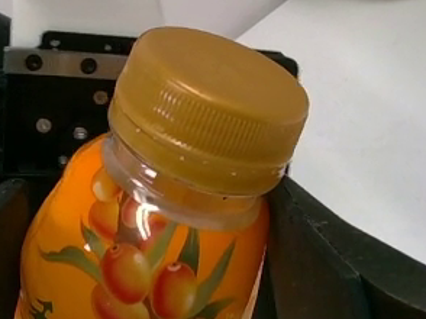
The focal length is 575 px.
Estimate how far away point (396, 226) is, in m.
0.491
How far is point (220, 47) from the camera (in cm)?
12.8
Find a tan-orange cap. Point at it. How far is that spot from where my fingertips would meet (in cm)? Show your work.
Where the fingertips would meet: at (148, 188), depth: about 14.9 cm
Tan-orange cap: at (208, 110), depth: about 10.5 cm
Forward = object depth - fingertip depth = 10.5 - 14.9 = -4.4 cm
Right of the fingertips: about 1.3 cm
Down from the fingertips: about -2.0 cm
Distance = sqrt(forward^2 + right^2 + down^2) = sqrt((-4.4)^2 + 1.3^2 + (-2.0)^2) = 5.0 cm
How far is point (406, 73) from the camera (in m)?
0.597
